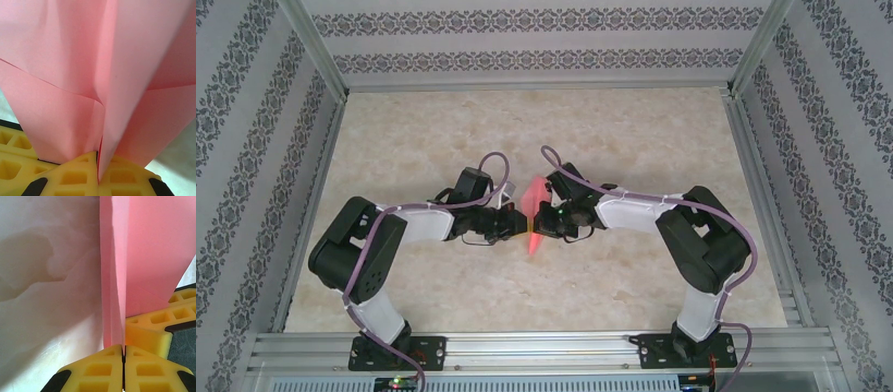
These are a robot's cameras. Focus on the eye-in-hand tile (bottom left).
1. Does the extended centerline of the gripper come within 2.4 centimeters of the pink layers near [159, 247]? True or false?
false
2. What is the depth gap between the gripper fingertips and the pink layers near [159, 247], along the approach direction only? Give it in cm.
Still 3.0 centimeters.
